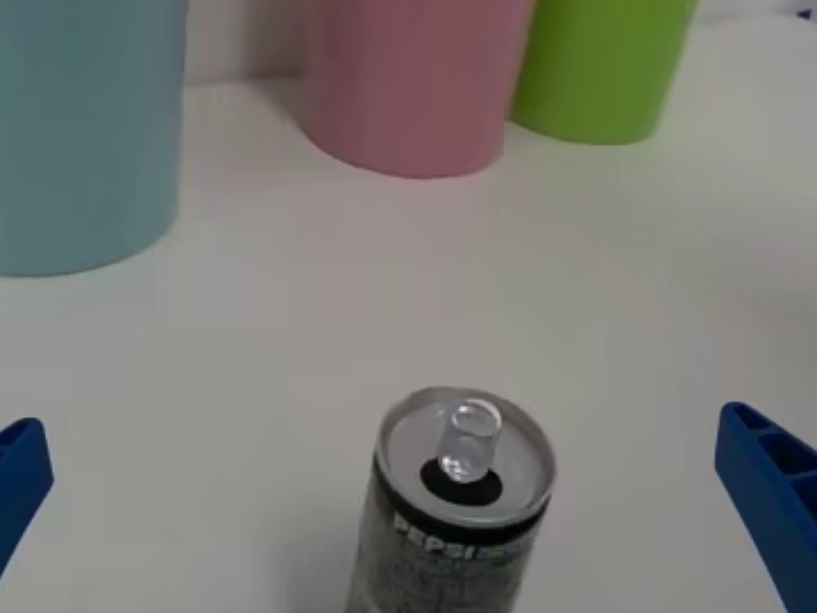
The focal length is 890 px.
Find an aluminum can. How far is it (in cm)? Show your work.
Pixel: (445, 555)
Edges: (358, 539), (523, 581)
Size in the image = sqrt((523 - 358)^2 + (581 - 539)^2) = 170 px
True size: about 4.9 cm
Depth = focal length * true size / size in the image = 890 * 4.9 / 170 = 25.7 cm
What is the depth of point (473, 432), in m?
0.261
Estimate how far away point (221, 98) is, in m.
0.676
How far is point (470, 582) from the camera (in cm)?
24.6
